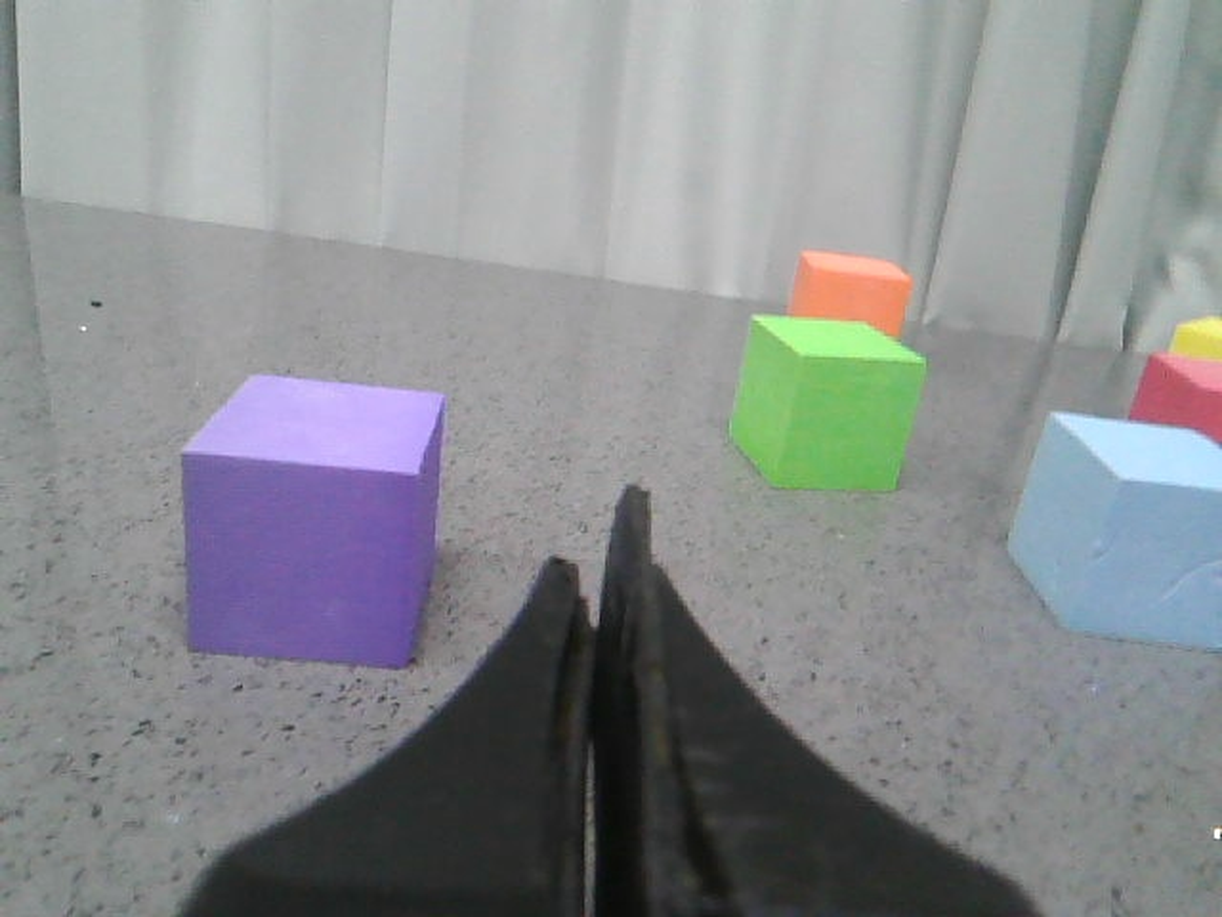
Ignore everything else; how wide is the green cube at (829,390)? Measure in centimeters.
7.9 cm
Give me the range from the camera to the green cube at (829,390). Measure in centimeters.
40.0 cm
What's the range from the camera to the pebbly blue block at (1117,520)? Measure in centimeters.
31.6 cm
